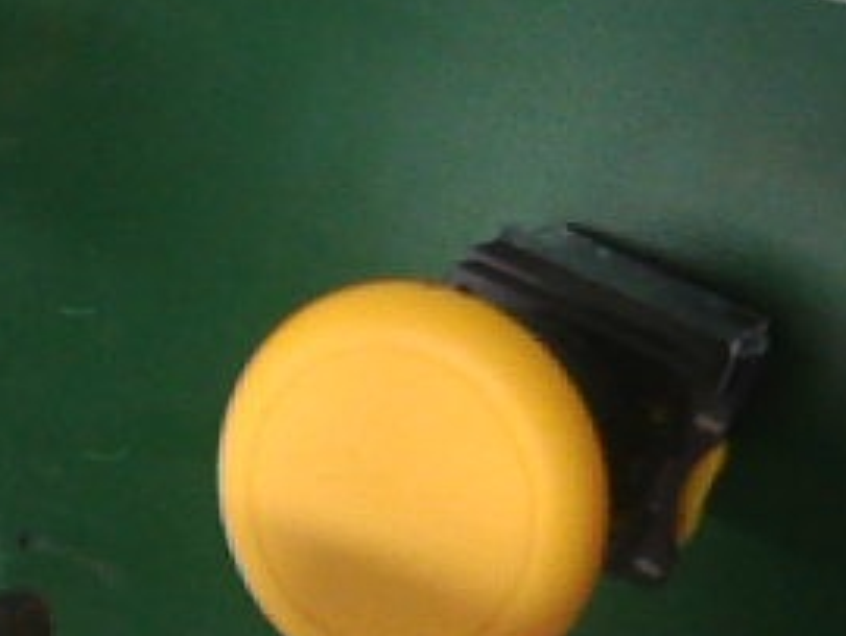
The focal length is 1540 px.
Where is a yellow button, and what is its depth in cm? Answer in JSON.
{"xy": [408, 455], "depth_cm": 14.6}
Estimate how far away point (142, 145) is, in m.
0.242
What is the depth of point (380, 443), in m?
0.147
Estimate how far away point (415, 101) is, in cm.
22.3
